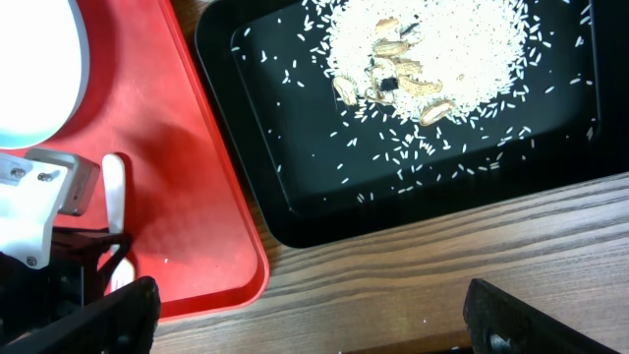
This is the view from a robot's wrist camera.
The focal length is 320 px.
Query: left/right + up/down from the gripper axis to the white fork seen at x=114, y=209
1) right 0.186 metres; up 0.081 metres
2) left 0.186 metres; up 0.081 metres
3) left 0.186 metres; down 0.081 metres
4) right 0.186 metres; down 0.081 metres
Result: 3
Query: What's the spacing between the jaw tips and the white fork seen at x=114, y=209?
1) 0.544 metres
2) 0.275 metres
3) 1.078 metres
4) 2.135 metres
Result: 2
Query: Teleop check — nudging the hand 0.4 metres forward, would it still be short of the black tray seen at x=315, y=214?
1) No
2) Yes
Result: 1
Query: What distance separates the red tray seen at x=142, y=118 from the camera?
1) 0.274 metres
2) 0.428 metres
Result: 1
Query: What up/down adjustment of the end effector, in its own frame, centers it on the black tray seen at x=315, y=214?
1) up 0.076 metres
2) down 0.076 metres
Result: 2
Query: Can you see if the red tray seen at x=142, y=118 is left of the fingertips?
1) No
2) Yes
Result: 2
